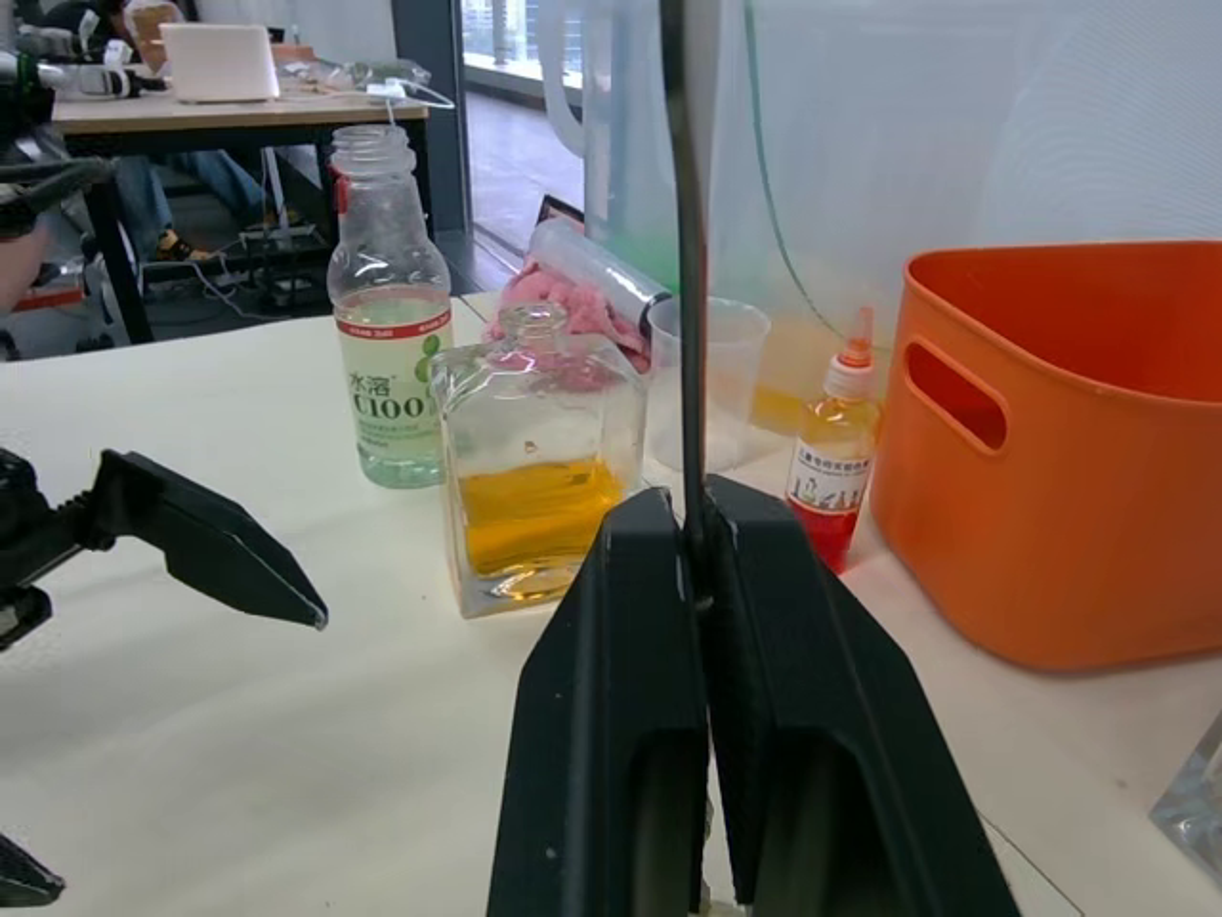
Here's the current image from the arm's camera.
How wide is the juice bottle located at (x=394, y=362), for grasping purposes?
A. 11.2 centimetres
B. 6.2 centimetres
B.
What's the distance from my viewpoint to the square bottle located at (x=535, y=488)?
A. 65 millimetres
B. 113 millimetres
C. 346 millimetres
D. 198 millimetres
C.
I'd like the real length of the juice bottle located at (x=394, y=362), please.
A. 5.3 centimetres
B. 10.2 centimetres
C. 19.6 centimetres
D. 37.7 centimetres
C.
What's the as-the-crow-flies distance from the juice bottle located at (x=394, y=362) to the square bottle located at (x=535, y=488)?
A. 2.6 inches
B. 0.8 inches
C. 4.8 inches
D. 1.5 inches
C.
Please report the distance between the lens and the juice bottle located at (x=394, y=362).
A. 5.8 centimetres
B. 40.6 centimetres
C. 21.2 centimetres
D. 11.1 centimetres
B.
